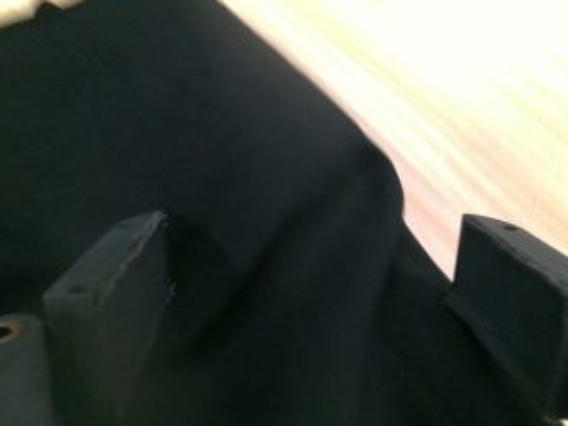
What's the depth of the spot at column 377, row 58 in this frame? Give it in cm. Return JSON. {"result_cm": 17.3}
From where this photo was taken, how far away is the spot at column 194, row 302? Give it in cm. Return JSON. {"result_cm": 11.5}
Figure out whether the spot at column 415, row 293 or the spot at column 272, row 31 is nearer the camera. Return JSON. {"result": "spot at column 415, row 293"}
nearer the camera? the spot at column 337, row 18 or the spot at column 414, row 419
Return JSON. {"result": "spot at column 414, row 419"}
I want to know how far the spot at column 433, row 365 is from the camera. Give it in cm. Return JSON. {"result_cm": 9.4}
